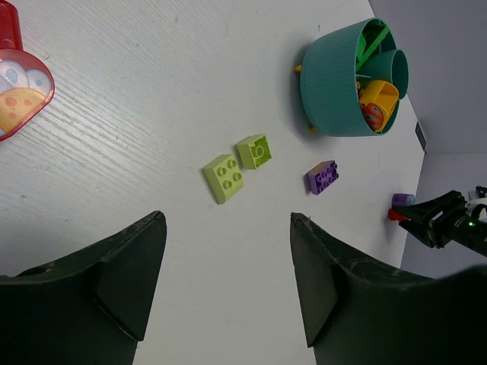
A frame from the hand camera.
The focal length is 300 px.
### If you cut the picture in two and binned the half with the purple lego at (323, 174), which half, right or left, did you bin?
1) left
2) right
2) right

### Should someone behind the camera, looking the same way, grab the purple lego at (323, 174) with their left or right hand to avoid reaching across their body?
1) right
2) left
1) right

